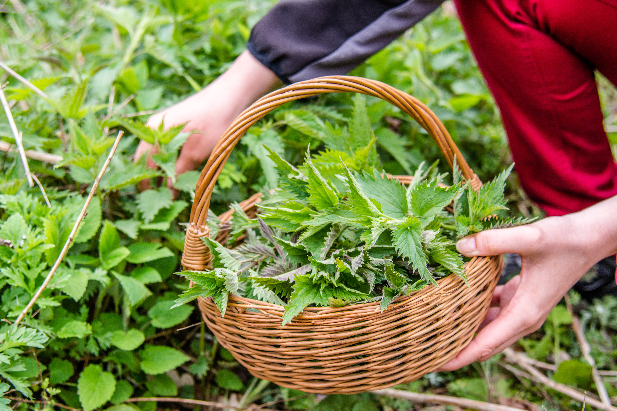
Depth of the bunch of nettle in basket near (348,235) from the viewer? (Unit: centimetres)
51.7 cm
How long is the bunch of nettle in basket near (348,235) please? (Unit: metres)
0.340 m
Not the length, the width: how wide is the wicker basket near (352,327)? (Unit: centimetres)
30.6 cm
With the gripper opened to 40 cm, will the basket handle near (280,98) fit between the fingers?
yes
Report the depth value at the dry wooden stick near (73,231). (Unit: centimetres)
53.0 cm
